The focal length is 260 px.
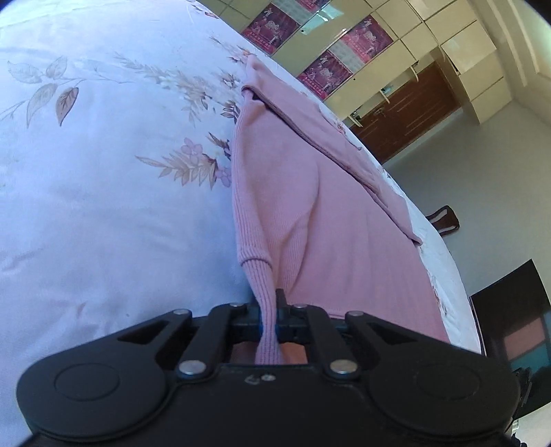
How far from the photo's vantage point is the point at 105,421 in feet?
0.120

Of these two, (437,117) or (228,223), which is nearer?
(228,223)

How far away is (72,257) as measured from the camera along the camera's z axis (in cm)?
8.6

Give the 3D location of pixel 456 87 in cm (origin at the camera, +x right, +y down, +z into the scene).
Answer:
(238.5, -187.0, 221.3)

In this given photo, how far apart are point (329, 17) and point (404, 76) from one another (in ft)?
4.075

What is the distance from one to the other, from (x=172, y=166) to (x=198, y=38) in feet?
1.088

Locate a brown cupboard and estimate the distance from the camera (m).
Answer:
[406, 107], 2.722 m

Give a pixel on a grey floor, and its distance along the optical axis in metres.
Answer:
(482, 172), 2.108 metres

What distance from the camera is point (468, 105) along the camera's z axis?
2235 millimetres

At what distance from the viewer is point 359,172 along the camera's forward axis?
43.1 cm

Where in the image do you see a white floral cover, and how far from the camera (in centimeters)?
(103, 172), 11.5 centimeters

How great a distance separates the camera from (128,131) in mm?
139

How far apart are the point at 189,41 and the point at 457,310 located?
92.8 centimetres

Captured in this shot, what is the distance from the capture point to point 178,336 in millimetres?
80

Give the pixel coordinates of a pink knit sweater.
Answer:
(310, 206)

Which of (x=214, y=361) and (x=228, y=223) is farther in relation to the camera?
(x=228, y=223)

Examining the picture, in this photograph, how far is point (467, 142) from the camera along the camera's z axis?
7.879 ft

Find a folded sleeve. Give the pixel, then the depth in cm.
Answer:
(327, 144), 39.9 cm

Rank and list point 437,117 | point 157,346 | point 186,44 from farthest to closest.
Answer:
point 437,117
point 186,44
point 157,346

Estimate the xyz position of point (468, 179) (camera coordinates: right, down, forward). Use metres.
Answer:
(2.302, -0.632, 2.251)

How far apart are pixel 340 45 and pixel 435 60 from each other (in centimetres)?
138.5

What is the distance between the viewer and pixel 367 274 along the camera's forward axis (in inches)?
10.07
